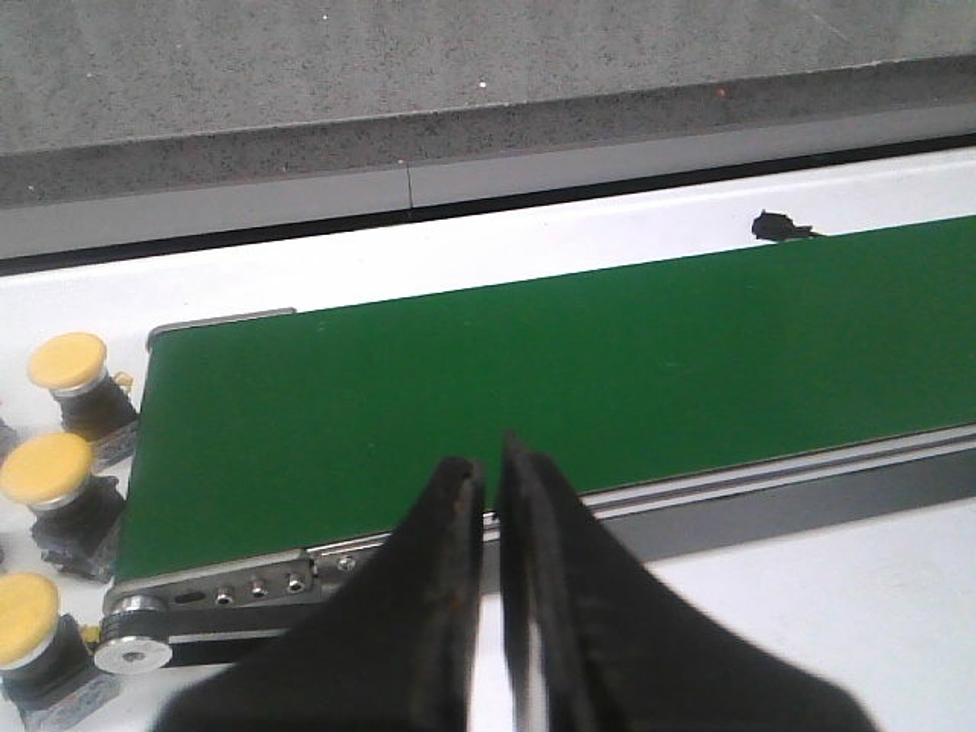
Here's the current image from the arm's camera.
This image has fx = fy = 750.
- Is the breadth of the yellow button near (x=69, y=359) smaller than 1 inch? Write 1 for yes and 0 for no.
- 0
- How far does the green conveyor belt lie from the point of view of this shot?
- 14.2 inches
- At what distance from the camera does the yellow button near (x=69, y=359) appear?
- 15.3 inches
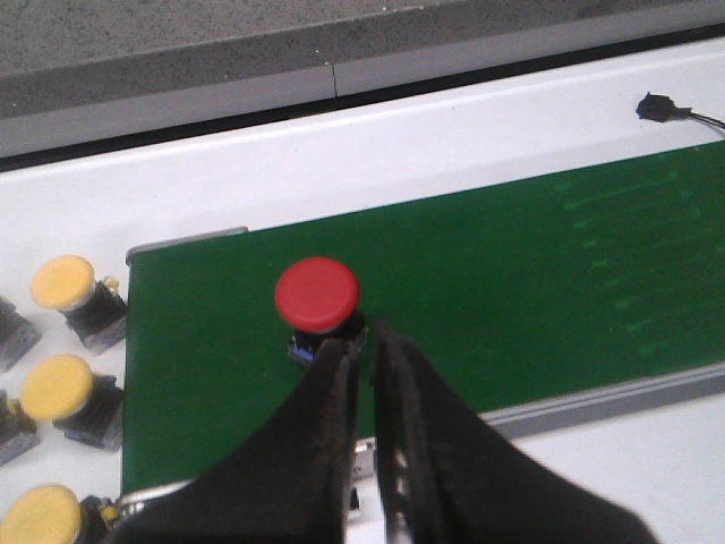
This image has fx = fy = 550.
- Is the breadth of the red button near (x=318, y=289) smaller than 3 inches? Write 1 for yes and 0 for no.
- 1
- How far does the red button near (x=318, y=289) lie from the point of view of this shot?
- 10.8 inches
- At what distance from the camera does the yellow button near (x=64, y=280) appear?
- 13.7 inches
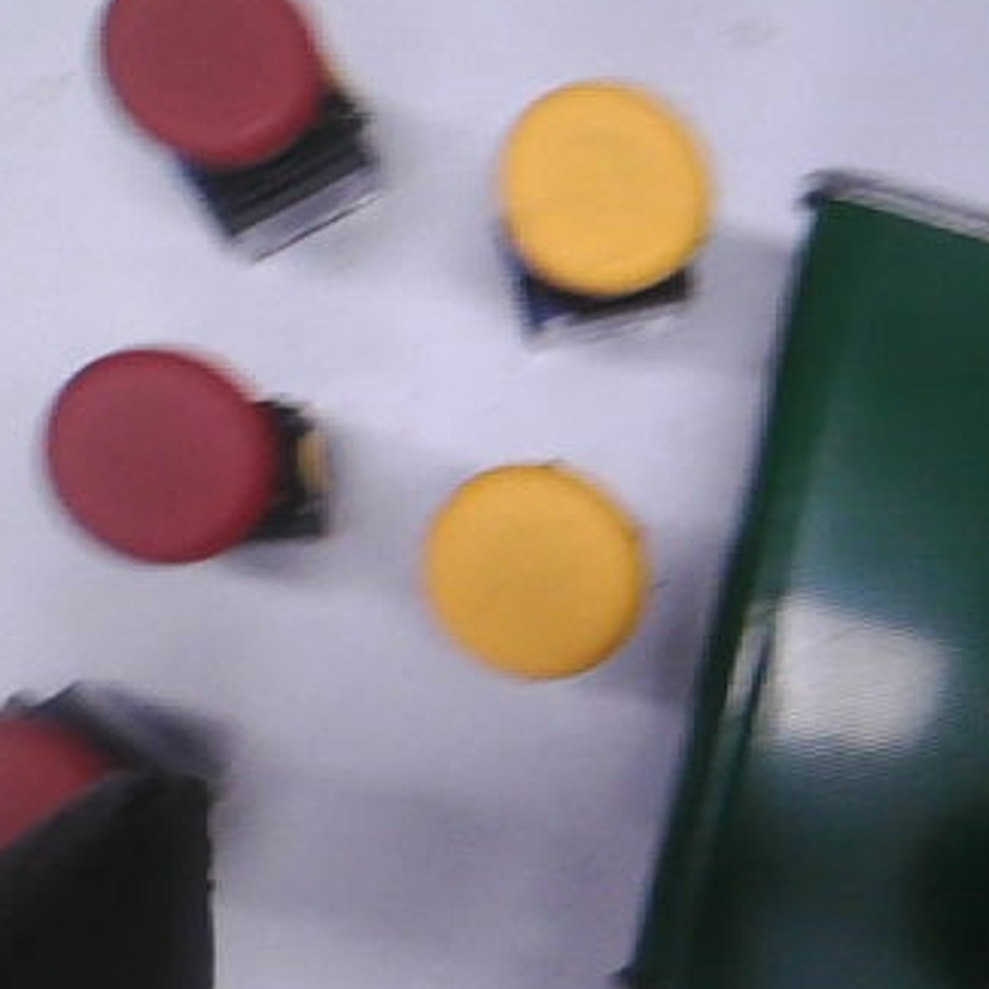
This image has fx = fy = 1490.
- How far does the red button near (x=214, y=68) lie from the point of view of this shot?
- 10.2 inches
- At what distance from the camera does the yellow button near (x=534, y=564) appear?
- 10.1 inches
